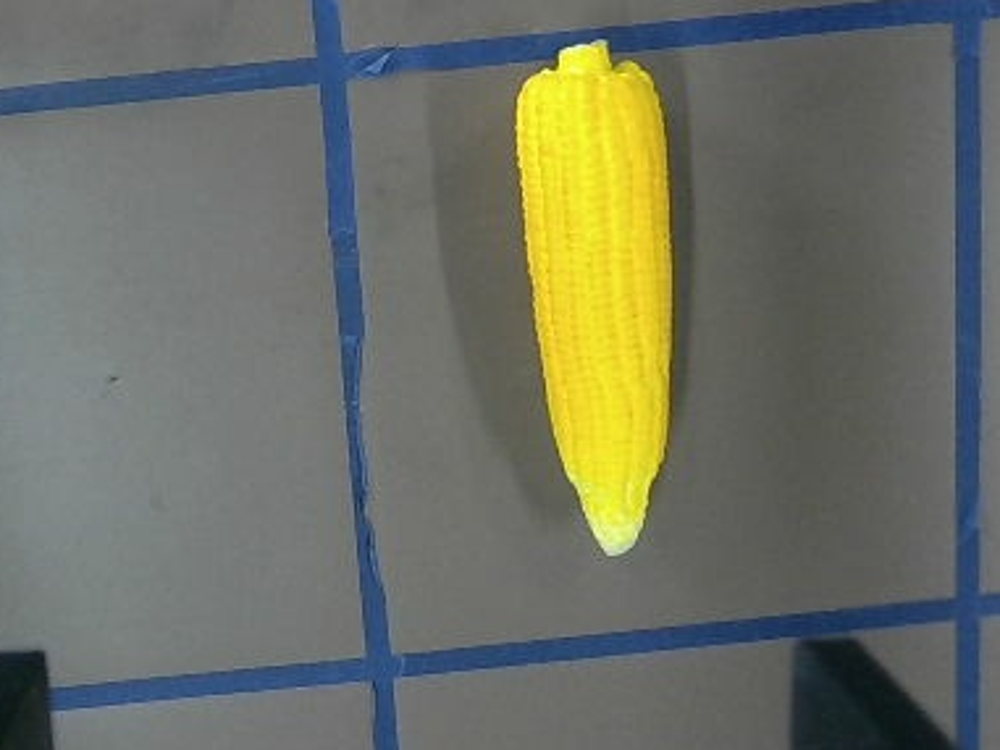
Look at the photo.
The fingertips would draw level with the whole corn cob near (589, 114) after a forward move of 10.2 in.
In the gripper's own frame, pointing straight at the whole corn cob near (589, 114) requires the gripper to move up.
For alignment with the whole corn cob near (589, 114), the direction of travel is right.
